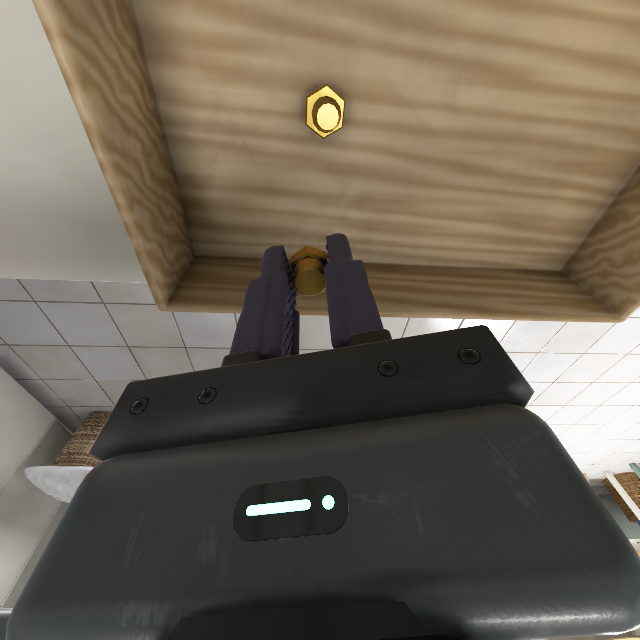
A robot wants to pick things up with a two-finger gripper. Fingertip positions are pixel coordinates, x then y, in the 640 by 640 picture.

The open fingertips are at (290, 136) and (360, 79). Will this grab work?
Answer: Yes

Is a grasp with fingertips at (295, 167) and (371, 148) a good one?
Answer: No

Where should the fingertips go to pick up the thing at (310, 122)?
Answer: [[297, 136], [354, 82]]

